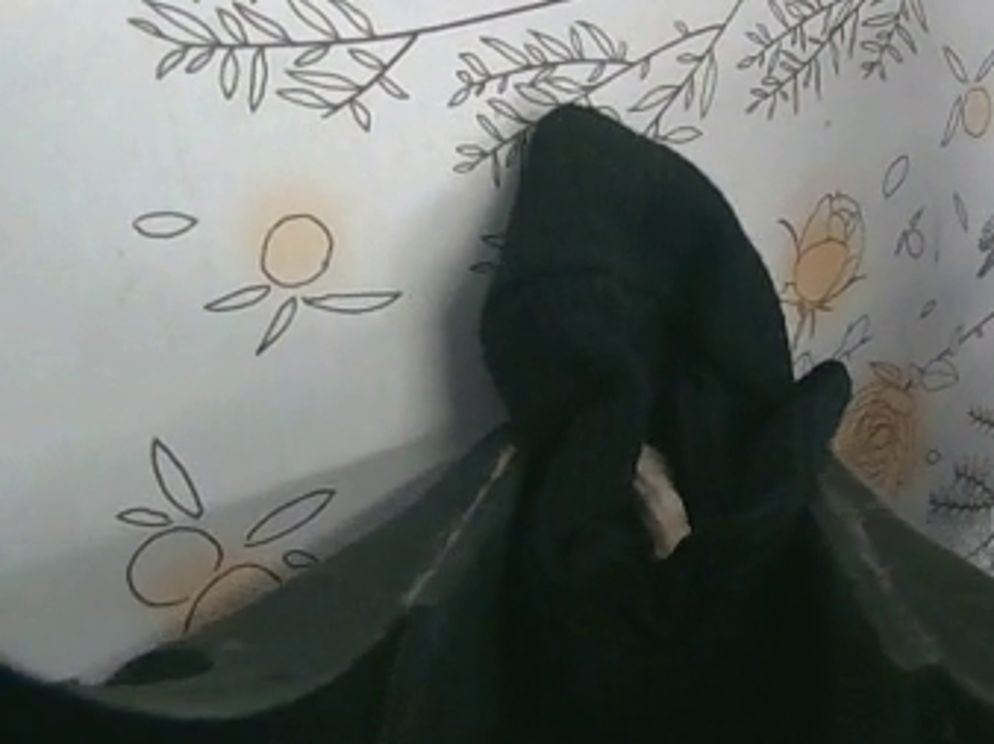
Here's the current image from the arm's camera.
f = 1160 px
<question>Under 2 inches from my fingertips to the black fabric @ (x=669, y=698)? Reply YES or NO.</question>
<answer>YES</answer>
